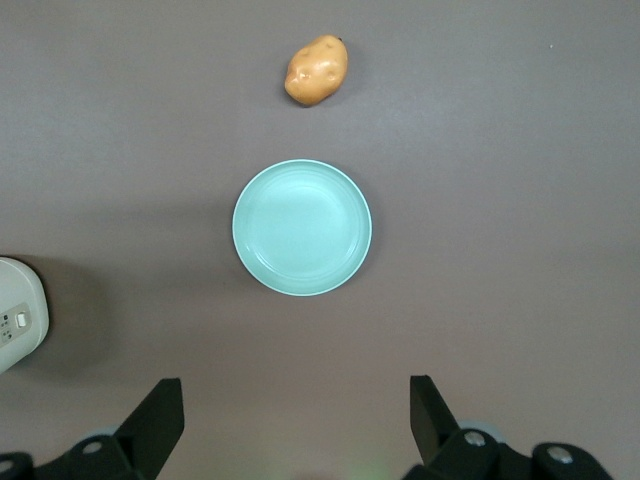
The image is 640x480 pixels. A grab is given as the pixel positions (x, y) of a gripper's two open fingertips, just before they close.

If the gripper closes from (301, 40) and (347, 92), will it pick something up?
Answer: Yes

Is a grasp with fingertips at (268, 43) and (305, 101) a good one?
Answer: No

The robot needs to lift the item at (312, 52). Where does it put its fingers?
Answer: [[299, 43], [334, 102]]

